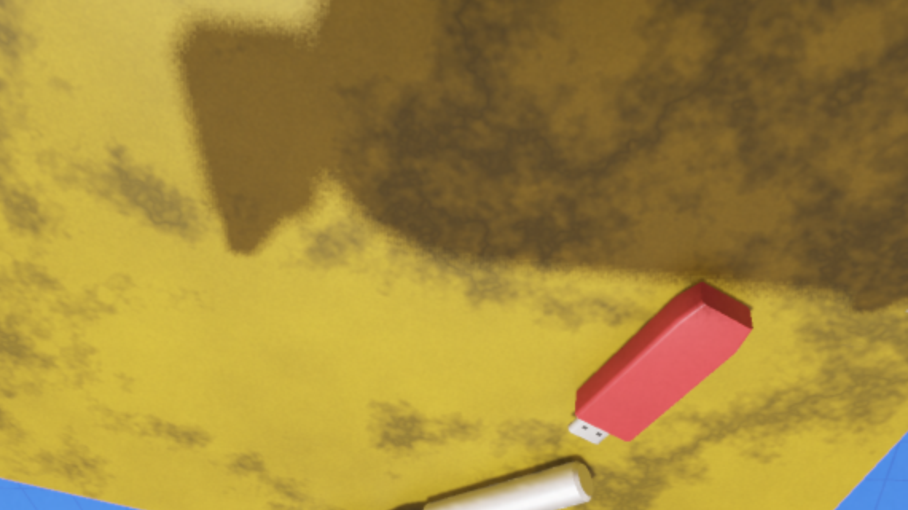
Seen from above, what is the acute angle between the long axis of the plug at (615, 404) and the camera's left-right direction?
about 61°

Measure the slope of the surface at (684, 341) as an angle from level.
about 0°

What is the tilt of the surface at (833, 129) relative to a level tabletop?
about 0°

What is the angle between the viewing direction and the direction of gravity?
about 40°

